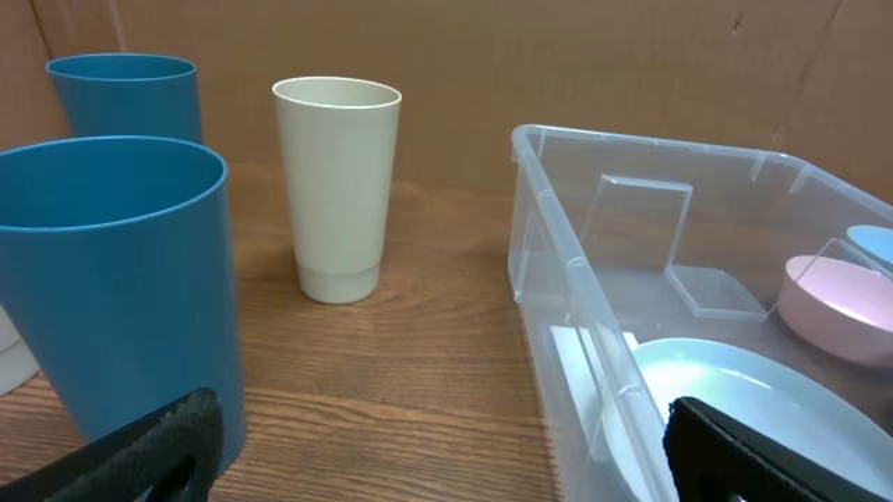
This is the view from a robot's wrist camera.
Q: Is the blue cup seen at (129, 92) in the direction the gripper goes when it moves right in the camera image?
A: no
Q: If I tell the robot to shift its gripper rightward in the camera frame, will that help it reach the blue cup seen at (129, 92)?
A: no
